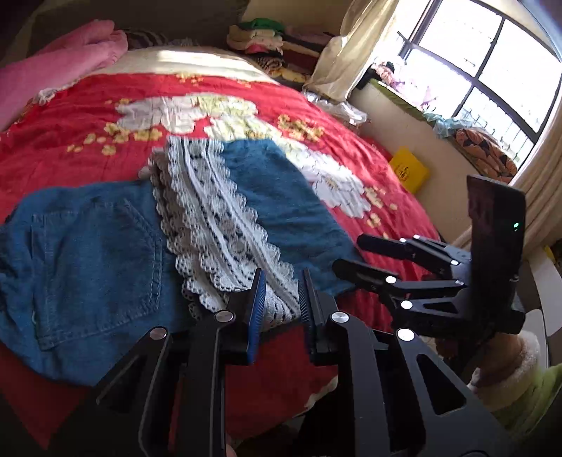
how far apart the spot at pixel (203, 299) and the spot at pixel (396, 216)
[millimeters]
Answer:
332
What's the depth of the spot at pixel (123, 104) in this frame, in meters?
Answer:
0.280
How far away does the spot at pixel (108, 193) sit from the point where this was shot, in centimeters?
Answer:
14.2
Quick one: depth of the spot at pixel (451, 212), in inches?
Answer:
46.7
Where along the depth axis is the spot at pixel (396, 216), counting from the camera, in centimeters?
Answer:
33.8
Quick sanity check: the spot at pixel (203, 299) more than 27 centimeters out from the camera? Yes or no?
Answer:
No.
